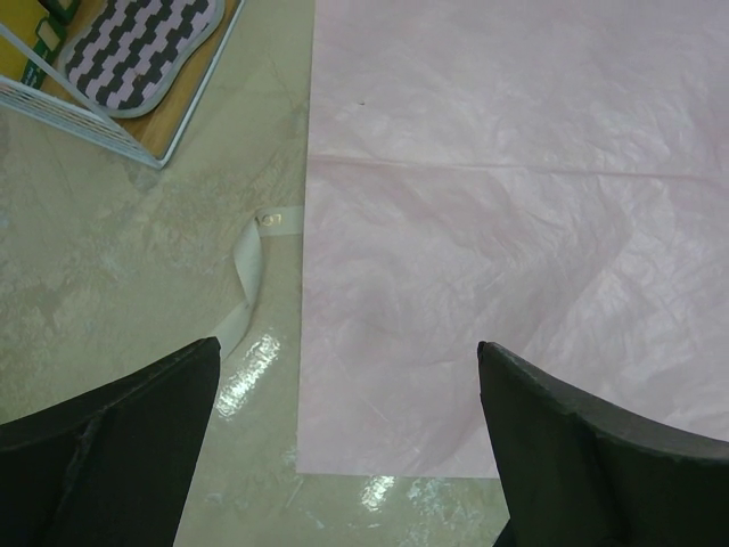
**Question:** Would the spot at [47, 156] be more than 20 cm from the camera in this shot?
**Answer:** Yes

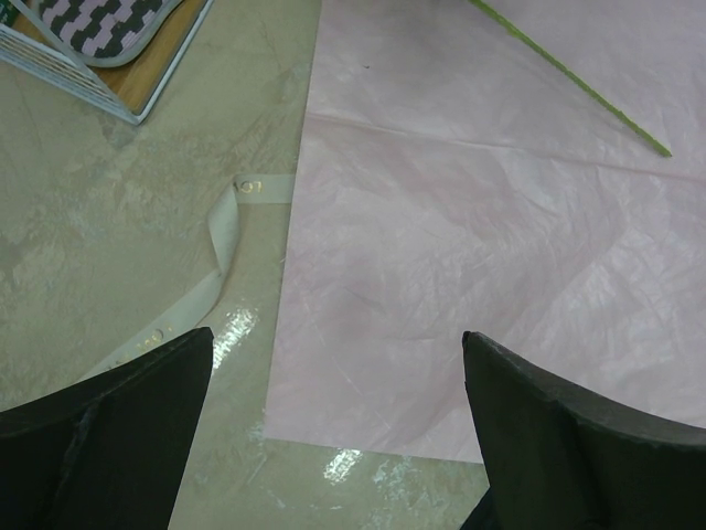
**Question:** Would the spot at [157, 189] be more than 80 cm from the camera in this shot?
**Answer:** No

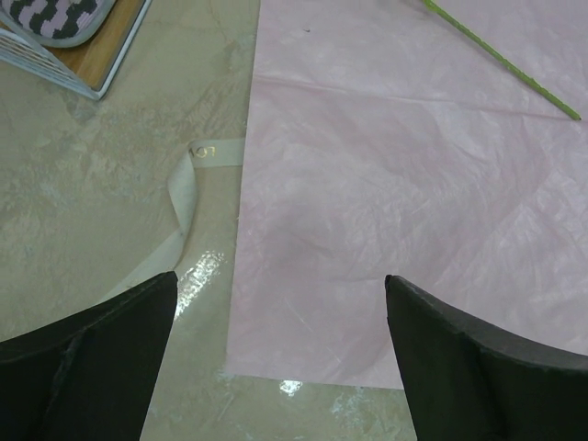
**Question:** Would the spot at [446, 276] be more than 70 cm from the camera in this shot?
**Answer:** No

